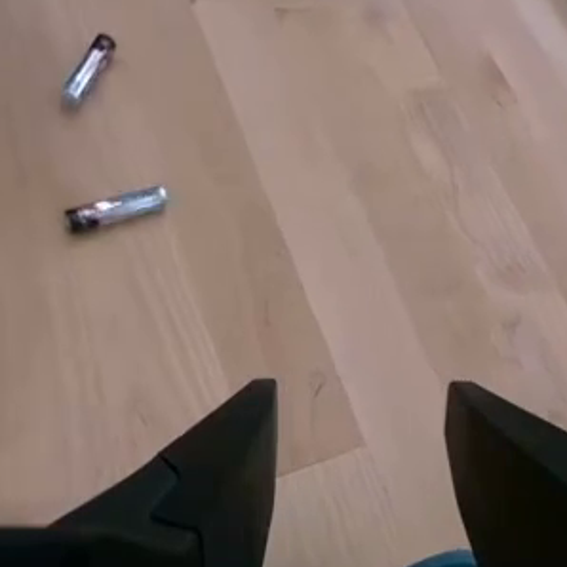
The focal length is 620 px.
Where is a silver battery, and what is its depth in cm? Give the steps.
Location: (145, 202)
Opposite edges: (67, 223), (166, 195)
Size in pixels = √((166 - 67)² + (223 - 195)²) = 103 px
Real size ≈ 4.4 cm
Depth = focal length × real size / size in pixels = 620 × 4.4 / 103 = 26.5 cm
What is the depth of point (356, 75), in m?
0.35
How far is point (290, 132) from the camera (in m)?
0.32
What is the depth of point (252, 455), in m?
0.08
